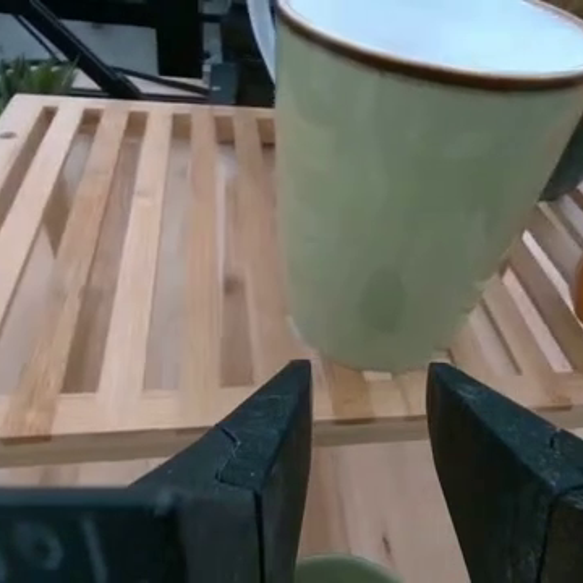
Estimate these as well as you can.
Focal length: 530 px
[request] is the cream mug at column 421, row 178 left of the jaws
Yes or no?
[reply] no
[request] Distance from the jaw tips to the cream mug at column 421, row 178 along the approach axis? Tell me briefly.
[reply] That'd be 5.3 cm.
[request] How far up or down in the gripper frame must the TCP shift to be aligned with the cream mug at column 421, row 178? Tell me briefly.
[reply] Go 3.5 cm up.
